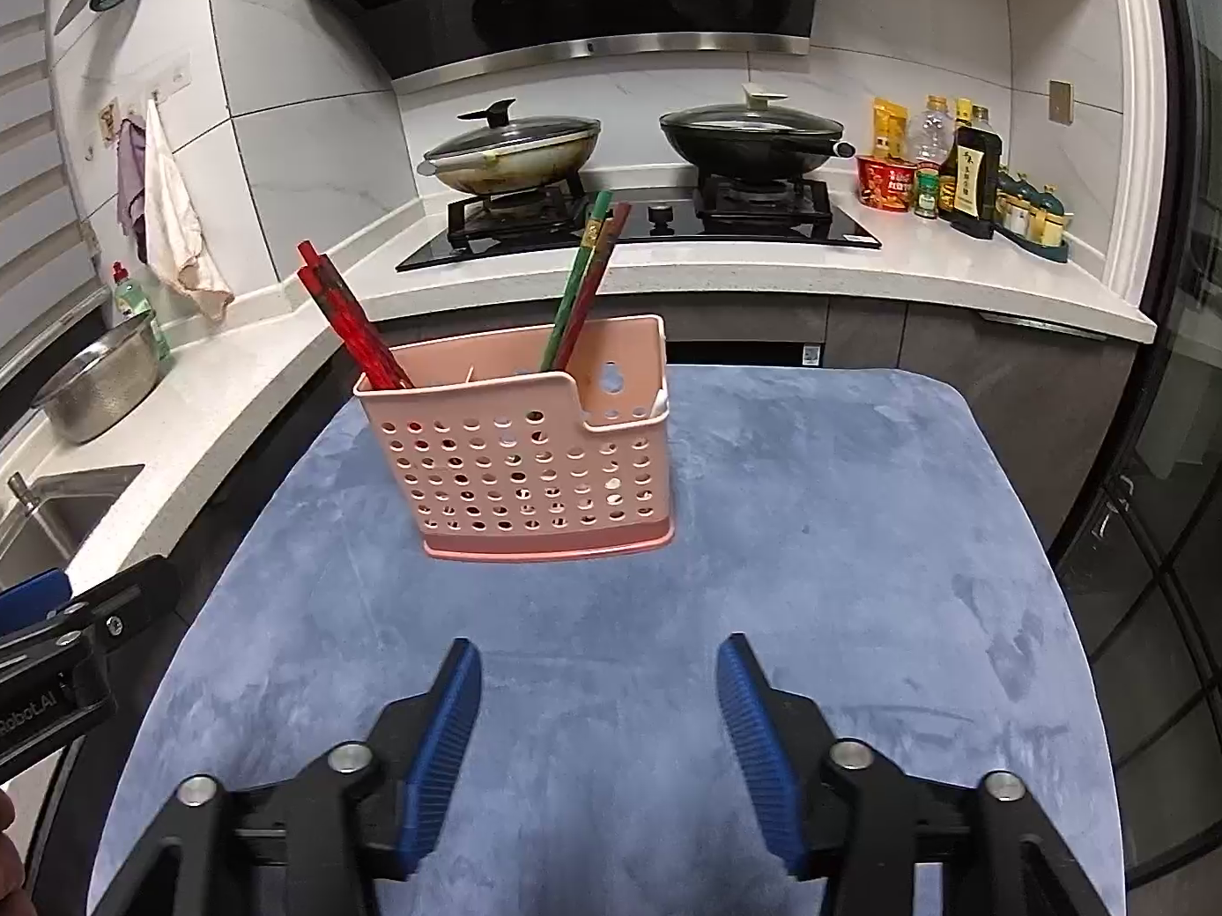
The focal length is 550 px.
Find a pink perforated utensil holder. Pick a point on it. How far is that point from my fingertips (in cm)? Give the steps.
Where the fingertips would meet: at (603, 667), depth ≈ 12.9 cm
Pink perforated utensil holder: at (509, 462), depth ≈ 32.6 cm
Forward = object depth - fingertip depth = 32.6 - 12.9 = 19.7 cm
Right of the fingertips ≈ -5.5 cm
Down from the fingertips ≈ -6.9 cm
Total distance = √(forward² + right² + down²) = √(19.7² + (-5.5)² + (-6.9)²) = 21.6 cm
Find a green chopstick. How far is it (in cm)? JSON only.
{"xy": [603, 200], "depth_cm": 28.5}
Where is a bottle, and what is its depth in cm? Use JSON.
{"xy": [930, 136], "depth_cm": 78.2}
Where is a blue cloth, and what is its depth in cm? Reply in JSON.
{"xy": [603, 908], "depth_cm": 21.7}
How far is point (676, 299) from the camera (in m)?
0.685
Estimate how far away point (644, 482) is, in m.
0.343
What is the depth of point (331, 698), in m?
0.318
